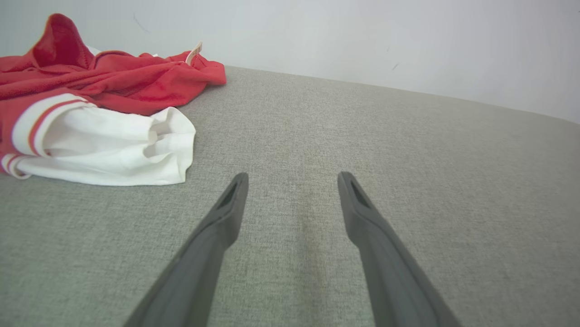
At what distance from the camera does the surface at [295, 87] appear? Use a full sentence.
The surface at [295, 87] lies at roughly 30.9 cm from the camera.

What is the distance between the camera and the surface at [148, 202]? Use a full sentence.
From the lens, the surface at [148, 202] is about 15.0 cm away.

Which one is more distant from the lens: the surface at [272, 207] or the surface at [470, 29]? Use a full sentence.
Of the surface at [272, 207] and the surface at [470, 29], the more distant from the viewpoint is the surface at [470, 29].

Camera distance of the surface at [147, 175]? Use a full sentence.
By my estimate, the surface at [147, 175] is 15.4 cm from the camera.

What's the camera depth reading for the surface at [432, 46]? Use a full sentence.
From where the picture was taken, the surface at [432, 46] is about 49.2 cm away.

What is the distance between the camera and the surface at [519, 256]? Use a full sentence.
The estimated depth of the surface at [519, 256] from the camera is 15.6 cm.

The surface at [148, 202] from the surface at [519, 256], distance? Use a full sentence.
Going straight from the surface at [148, 202] to the surface at [519, 256] covers 27.5 cm.

